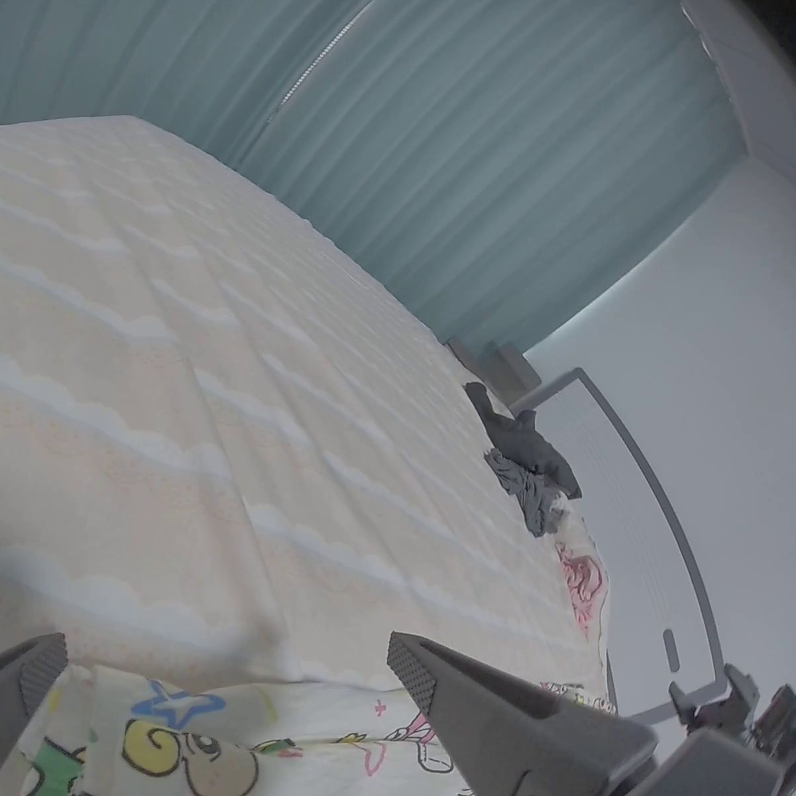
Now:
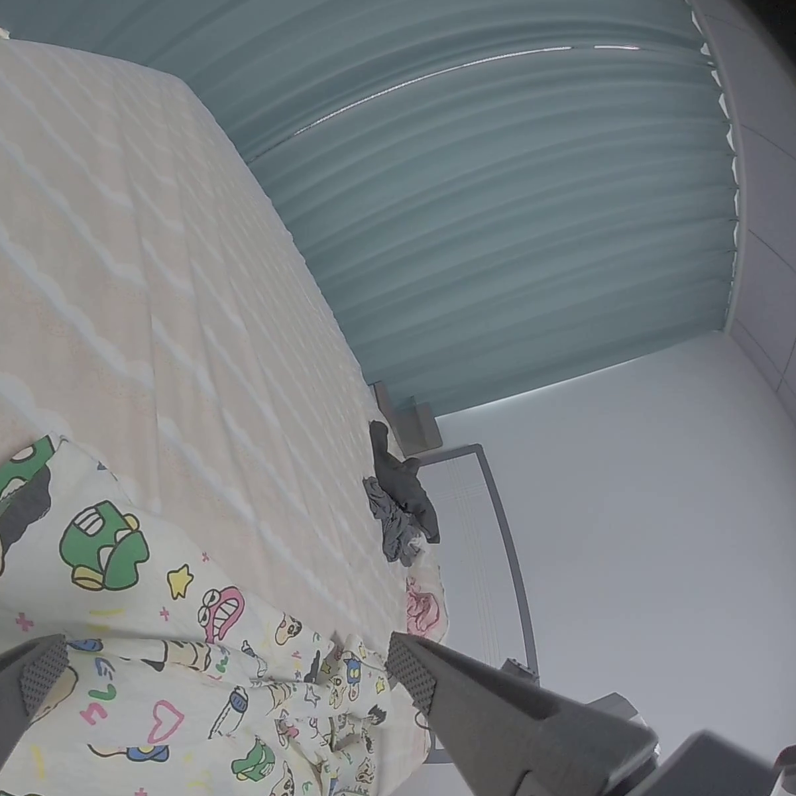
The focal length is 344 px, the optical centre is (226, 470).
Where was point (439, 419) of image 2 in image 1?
[527, 355]
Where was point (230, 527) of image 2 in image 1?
[381, 609]
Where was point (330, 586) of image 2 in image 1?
[497, 610]
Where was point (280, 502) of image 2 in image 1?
[423, 539]
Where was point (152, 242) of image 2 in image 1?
[166, 280]
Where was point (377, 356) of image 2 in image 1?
[442, 313]
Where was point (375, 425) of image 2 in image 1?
[471, 388]
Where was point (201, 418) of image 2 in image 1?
[304, 480]
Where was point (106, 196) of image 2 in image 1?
[90, 249]
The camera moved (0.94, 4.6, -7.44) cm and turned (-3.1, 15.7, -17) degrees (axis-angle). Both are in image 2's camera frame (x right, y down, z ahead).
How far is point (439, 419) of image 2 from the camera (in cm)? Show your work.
In image 1: (527, 355)
Lens distortion: too large to triangulate
Estimated depth ≈ 187.2 cm
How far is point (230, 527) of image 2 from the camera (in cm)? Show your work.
In image 1: (381, 609)
Lens distortion: too large to triangulate
Estimated depth ≈ 29.7 cm
